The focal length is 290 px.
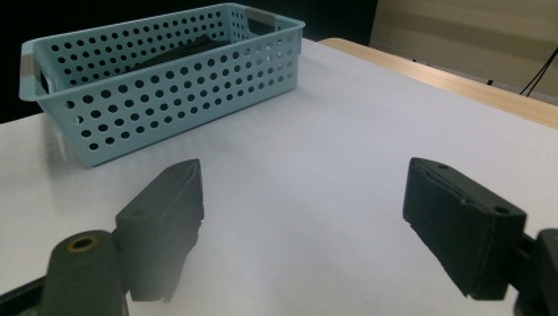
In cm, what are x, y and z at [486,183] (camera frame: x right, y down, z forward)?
(17.8, 2.2, 24.4)

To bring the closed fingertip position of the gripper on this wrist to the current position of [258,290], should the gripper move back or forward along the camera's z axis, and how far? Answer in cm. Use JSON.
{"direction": "forward", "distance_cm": 7.4}

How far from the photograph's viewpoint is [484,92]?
1.318 ft

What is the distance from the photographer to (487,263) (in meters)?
0.068

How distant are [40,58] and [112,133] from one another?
0.176 m

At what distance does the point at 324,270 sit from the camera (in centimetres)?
19.4

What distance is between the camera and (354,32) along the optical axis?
1216mm

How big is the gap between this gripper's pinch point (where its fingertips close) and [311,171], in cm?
15.7

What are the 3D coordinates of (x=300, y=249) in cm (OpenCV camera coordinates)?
(1.6, 6.7, 20.7)

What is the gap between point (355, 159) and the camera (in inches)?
10.91

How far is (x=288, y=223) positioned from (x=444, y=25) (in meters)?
1.425

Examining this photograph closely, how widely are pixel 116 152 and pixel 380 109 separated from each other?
0.977 ft

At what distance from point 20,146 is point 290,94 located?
12.82 inches

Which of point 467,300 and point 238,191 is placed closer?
point 467,300

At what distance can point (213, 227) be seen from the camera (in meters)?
0.227

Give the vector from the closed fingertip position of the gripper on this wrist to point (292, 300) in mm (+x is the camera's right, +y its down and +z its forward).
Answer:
(0, 84, 68)

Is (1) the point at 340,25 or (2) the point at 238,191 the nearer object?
(2) the point at 238,191

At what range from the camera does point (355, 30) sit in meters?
1.216

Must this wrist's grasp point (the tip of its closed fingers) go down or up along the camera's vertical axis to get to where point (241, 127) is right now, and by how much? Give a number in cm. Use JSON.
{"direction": "up", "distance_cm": 4.2}

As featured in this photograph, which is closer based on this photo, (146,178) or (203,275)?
(203,275)

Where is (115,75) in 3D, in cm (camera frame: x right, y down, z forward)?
(-24.4, -12.2, 42.4)

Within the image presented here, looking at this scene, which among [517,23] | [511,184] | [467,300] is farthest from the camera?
[517,23]

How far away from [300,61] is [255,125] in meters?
0.191

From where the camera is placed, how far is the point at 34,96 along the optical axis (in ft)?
0.757

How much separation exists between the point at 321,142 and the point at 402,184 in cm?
9.0

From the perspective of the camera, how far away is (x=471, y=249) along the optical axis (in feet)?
0.233

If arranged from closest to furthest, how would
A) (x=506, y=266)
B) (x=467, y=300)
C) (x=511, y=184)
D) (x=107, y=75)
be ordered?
(x=506, y=266) < (x=467, y=300) < (x=511, y=184) < (x=107, y=75)
